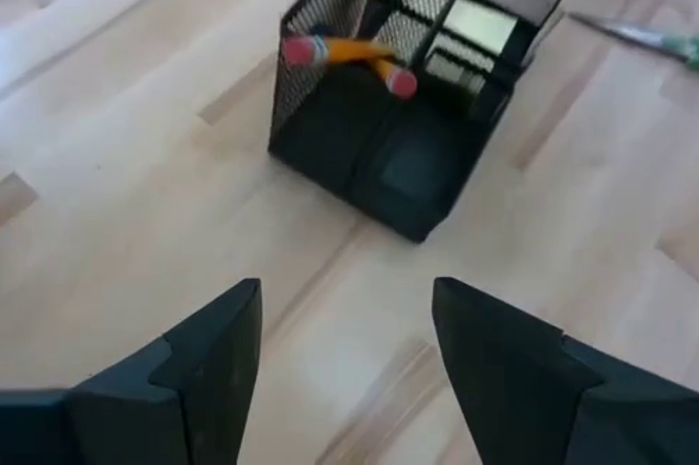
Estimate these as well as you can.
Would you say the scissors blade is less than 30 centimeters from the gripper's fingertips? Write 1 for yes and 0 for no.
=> 0
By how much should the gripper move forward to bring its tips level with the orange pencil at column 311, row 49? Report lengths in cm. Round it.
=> The fingertips would draw level with the orange pencil at column 311, row 49 after a forward move of 14 centimeters.
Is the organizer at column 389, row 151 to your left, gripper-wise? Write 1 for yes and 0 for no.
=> 0
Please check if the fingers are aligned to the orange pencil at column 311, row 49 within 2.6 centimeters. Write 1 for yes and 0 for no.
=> 0
